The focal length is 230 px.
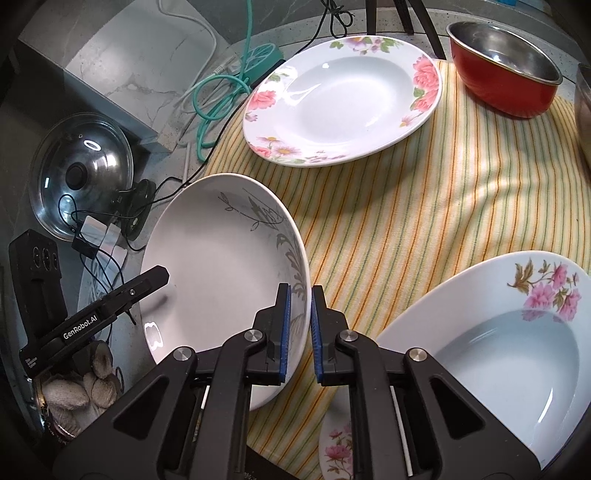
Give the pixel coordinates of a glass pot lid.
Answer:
[81,174]

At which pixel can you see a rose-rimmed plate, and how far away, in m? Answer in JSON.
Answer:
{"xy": [344, 100], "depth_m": 0.183}

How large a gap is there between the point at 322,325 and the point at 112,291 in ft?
0.527

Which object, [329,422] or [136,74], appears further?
[136,74]

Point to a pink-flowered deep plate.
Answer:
[499, 351]

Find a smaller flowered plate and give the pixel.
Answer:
(336,451)

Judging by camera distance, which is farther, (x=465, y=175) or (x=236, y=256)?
(x=236, y=256)

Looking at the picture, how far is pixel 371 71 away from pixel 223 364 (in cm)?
24.8

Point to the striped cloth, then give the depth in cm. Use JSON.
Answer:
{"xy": [406, 207], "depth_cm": 13.3}

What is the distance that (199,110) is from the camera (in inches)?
11.93

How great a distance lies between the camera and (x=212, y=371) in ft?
0.212

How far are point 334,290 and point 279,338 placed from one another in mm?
68

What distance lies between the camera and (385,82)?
0.163 meters

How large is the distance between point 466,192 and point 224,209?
0.590 feet

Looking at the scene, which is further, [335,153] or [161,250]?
[161,250]

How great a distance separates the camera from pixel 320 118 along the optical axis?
0.187 meters

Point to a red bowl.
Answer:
(506, 67)

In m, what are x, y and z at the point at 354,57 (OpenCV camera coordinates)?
(0.060, -0.182, 0.176)

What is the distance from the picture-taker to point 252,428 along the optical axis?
0.434 ft

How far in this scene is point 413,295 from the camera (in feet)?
0.376

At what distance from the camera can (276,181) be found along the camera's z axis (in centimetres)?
19.1

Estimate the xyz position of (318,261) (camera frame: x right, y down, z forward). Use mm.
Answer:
(15, 18, 153)

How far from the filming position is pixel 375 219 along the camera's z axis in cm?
14.1
